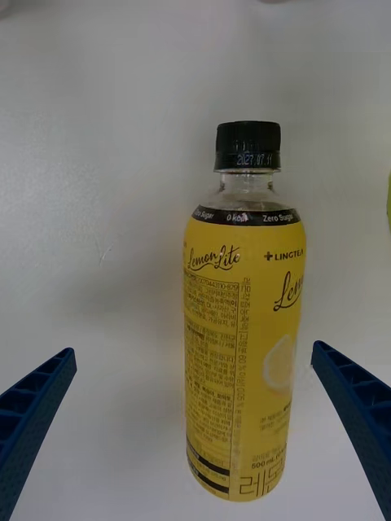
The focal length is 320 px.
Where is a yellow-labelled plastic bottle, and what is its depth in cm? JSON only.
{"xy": [243, 263], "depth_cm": 13.9}
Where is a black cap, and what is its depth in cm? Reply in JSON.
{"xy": [248, 145], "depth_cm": 14.2}
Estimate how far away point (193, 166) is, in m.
0.182
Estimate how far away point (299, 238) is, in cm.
14.6
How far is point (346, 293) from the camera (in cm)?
23.5
